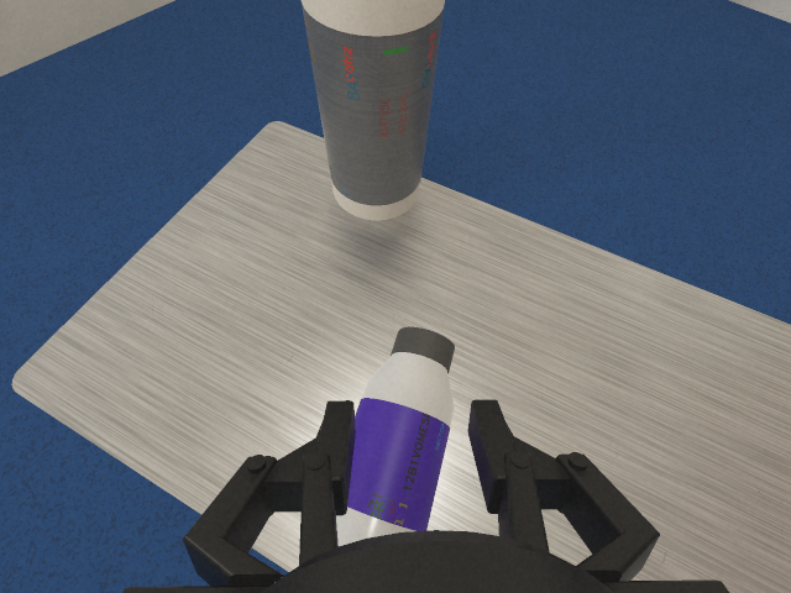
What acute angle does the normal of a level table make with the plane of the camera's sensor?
63 deg
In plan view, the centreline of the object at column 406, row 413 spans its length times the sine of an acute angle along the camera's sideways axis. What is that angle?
13 deg
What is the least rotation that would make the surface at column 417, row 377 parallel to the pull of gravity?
65 deg
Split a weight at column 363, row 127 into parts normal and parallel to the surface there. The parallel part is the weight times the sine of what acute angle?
90 deg
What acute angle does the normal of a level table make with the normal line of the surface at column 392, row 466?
2 deg
